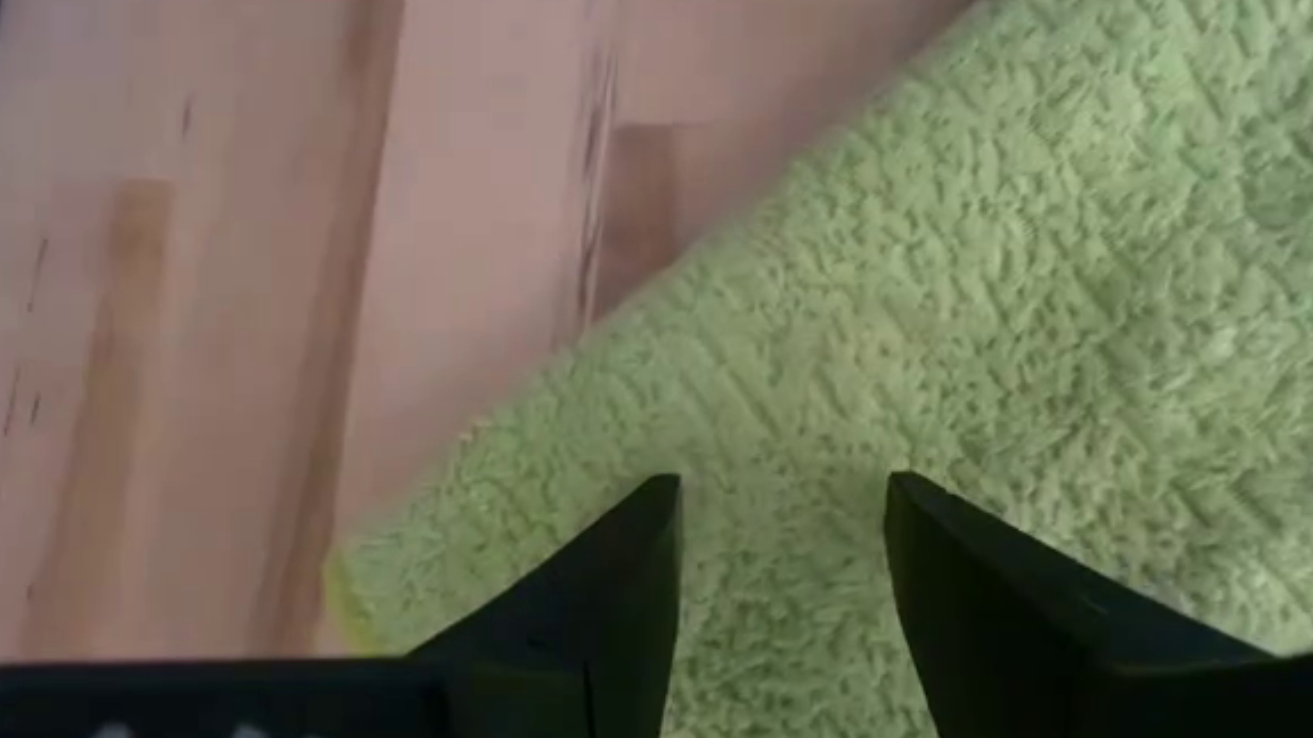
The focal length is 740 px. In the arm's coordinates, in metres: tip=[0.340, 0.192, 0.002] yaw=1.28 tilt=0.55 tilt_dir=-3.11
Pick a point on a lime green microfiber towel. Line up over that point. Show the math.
Lime green microfiber towel: at (1070, 294)
Going straight down, the gripper lands at: (784, 505)
Offset right in the image ≈ 0.041 m
Offset up in the image ≈ 0.030 m
Image right, in the arm's axes = (cos(yaw), sin(yaw)) = (cos(1.28), sin(1.28)) = (0.287, 0.958)
Image up, in the arm's axes = (-sin(yaw), cos(yaw)) = (-0.958, 0.287)
Move = offset right * image right + offset up * image up = 0.041 * (0.287, 0.958) + 0.030 * (-0.958, 0.287) = (-0.017, 0.048) m
New position = tip + move = (0.340, 0.192) + (-0.017, 0.048) = (0.323, 0.240) m
Length of the move = sqrt((-0.017)^2 + 0.048^2) = 0.051 m
Lined up before moving (within 0.02 m)? 0.051 >= 0.02, so no
